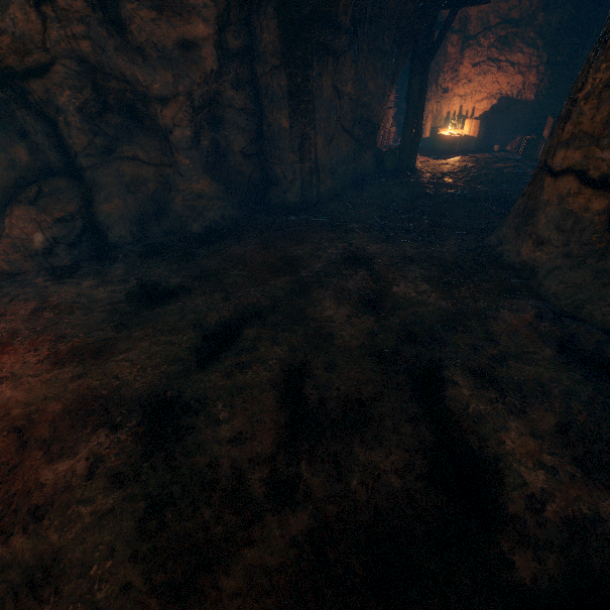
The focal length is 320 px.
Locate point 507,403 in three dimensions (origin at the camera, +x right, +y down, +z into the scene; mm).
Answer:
(2081, 1017, 3360)

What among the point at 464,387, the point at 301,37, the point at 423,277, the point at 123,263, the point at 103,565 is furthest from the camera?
the point at 301,37

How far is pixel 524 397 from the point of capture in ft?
11.3

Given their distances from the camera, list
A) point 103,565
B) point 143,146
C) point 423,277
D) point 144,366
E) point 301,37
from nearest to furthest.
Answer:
point 103,565 < point 144,366 < point 423,277 < point 301,37 < point 143,146

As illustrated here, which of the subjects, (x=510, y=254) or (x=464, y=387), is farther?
(x=510, y=254)

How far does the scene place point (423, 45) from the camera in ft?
28.8

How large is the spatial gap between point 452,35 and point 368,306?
13.0 metres

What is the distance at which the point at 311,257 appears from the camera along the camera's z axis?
6097 millimetres

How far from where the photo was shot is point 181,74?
20.7 feet

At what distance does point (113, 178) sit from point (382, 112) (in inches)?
294

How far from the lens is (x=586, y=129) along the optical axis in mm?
4023

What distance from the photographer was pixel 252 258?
20.0ft

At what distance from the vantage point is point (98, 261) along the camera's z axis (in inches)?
257

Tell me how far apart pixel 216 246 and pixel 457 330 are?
4.81m

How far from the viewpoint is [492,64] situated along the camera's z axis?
1177 centimetres

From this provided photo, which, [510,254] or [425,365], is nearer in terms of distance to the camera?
[425,365]

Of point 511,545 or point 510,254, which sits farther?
point 510,254

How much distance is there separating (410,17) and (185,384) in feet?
33.3

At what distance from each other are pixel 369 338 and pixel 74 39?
704cm

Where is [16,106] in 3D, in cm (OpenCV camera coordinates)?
(-576, -396, 632)

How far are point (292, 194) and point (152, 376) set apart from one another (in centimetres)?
610

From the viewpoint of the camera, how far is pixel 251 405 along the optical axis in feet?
11.0

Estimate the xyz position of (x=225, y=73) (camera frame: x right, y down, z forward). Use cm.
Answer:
(-176, -509, 702)
